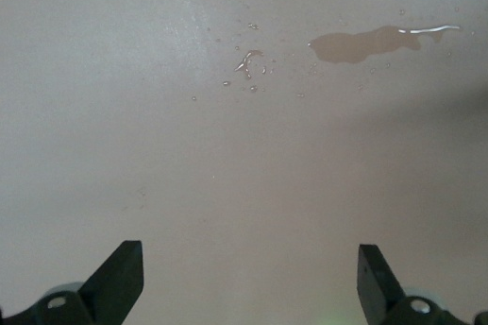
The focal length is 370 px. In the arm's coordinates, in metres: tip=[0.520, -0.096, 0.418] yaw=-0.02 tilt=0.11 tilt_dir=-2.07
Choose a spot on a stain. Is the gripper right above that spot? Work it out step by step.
Stain: at (339, 46)
Spot straight below the gripper: (281, 114)
Offset right in the picture ≈ 0.089 m
Offset up in the picture ≈ 0.103 m
Picture right, in the arm's axes = (cos(yaw), sin(yaw)) = (cos(-0.02), sin(-0.02)) = (1.000, -0.020)
Picture up, in the arm's axes = (-sin(yaw), cos(yaw)) = (0.020, 1.000)
Move = offset right × picture right + offset up × picture up = 0.089 × (1.000, -0.020) + 0.103 × (0.020, 1.000) = (0.091, 0.101) m
Target = tip + move = (0.520, -0.096) + (0.091, 0.101) = (0.611, 0.005) m
Length of the move = √(0.091² + 0.101²) = 0.136 m
Lined up (within 0.02 m)? 0.136 ≥ 0.02, so no
